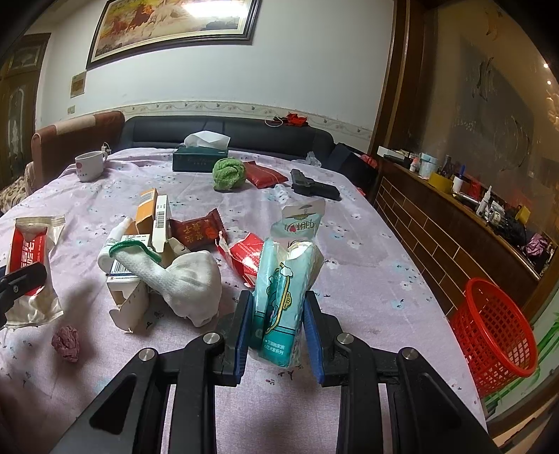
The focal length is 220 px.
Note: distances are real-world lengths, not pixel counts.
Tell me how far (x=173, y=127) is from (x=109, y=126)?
2.240 ft

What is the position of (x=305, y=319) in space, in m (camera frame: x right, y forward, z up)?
(0.013, 0.101, -0.046)

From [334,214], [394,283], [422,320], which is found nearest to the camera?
[422,320]

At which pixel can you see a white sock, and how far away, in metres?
(188, 279), 0.150 metres

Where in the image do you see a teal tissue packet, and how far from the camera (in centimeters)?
(283,290), 11.0 centimeters

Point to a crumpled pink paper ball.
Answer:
(66, 343)

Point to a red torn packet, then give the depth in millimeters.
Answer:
[244, 256], 234 millimeters

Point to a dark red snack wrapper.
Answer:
(198, 233)

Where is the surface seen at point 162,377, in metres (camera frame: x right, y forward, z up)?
(-0.044, 0.058, -0.056)

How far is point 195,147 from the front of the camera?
0.522 m

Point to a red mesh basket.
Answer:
(495,336)

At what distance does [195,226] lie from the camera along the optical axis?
9.73 inches

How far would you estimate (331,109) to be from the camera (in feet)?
5.201

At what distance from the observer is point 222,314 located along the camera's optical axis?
183 mm

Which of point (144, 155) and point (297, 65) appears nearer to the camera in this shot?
point (144, 155)

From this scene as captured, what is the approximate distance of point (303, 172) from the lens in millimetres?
653

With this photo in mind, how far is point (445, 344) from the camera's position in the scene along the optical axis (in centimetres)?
17.3

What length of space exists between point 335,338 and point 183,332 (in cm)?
13.9

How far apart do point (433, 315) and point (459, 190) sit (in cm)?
73.1

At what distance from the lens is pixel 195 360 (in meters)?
0.061

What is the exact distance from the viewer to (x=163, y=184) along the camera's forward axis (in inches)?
16.42

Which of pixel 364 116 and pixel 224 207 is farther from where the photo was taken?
pixel 364 116

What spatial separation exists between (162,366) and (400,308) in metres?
0.256
